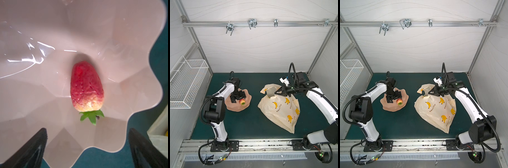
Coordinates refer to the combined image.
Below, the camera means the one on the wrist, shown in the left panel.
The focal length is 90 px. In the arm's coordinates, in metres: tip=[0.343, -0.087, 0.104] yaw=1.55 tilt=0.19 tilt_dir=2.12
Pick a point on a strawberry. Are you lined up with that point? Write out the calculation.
Strawberry: pixel (86, 87)
Going straight down, the gripper lands at: (82, 108)
Gap right in the image: about 0.006 m
Gap up in the image: about 0.028 m
Image right, in the arm's axes = (cos(yaw), sin(yaw)) = (cos(1.55), sin(1.55)) = (0.021, 1.000)
Image up, in the arm's axes = (-sin(yaw), cos(yaw)) = (-1.000, 0.021)
Move = gap right * image right + gap up * image up = 0.006 * (0.021, 1.000) + 0.028 * (-1.000, 0.021) = (-0.028, 0.007) m
New position = tip + move = (0.343, -0.087) + (-0.028, 0.007) = (0.315, -0.080) m
Distance to move = sqrt((-0.028)^2 + 0.007^2) = 0.029 m
Lined up (within 0.02 m)? 0.029 >= 0.02, so no
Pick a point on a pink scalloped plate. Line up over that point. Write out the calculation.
Pink scalloped plate: pixel (12, 94)
Going straight down, the gripper lands at: (82, 108)
Gap right in the image: about -0.100 m
Gap up in the image: about 0.017 m
Image right, in the arm's axes = (cos(yaw), sin(yaw)) = (cos(1.55), sin(1.55)) = (0.021, 1.000)
Image up, in the arm's axes = (-sin(yaw), cos(yaw)) = (-1.000, 0.021)
Move = gap right * image right + gap up * image up = -0.100 * (0.021, 1.000) + 0.017 * (-1.000, 0.021) = (-0.019, -0.100) m
New position = tip + move = (0.343, -0.087) + (-0.019, -0.100) = (0.324, -0.187) m
Distance to move = sqrt((-0.019)^2 + (-0.100)^2) = 0.102 m
Lined up to begin with (within 0.02 m)? 0.102 >= 0.02, so no
